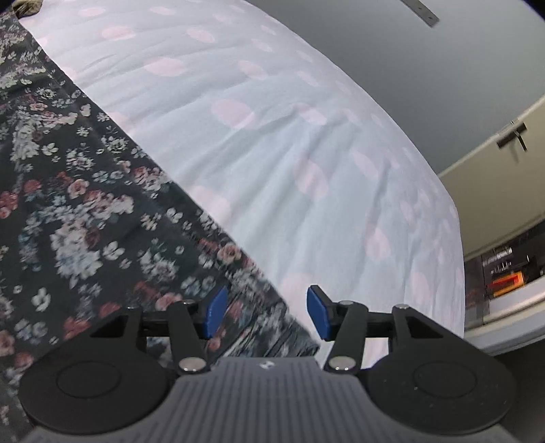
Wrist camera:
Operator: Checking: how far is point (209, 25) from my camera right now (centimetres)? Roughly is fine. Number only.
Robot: 45
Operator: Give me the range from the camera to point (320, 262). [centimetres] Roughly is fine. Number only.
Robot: 31
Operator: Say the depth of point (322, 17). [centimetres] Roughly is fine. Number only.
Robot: 98
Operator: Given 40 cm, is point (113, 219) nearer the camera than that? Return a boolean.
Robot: True
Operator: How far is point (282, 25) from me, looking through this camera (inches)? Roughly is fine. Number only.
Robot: 28
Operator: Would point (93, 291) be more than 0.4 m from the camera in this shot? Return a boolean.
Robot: False
